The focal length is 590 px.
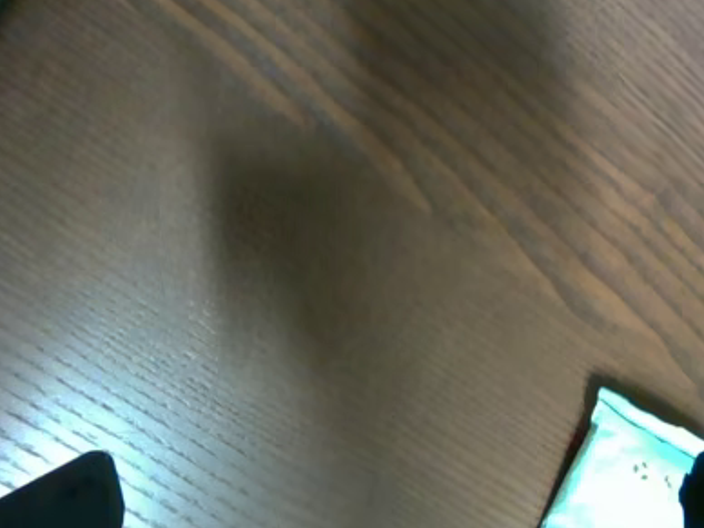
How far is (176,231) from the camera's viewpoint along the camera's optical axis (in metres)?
0.226

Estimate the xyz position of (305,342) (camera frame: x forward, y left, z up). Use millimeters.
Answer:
(234, 18, -31)

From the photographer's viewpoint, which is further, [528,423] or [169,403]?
[528,423]

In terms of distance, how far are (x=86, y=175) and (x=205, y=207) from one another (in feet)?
0.140

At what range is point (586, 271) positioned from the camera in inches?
10.25

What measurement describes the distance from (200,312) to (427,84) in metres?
0.130

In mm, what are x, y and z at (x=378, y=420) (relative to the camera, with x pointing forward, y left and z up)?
(239, -11, -64)

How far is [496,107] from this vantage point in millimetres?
253

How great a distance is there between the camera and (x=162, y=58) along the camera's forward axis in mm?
226

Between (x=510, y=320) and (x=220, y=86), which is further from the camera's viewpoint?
(x=510, y=320)

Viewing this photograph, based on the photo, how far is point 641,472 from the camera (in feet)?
0.771

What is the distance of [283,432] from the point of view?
0.232 metres

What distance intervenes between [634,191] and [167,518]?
242 millimetres

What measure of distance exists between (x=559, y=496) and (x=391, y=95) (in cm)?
18.6

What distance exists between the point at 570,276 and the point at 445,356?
0.226ft

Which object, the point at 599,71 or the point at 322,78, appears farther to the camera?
the point at 599,71

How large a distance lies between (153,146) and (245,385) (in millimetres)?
96

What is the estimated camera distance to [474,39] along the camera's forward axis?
25.2cm

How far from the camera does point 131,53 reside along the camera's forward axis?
22.4cm

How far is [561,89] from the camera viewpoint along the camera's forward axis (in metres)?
0.260

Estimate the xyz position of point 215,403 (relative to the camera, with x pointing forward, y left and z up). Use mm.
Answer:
(227, 52, -53)
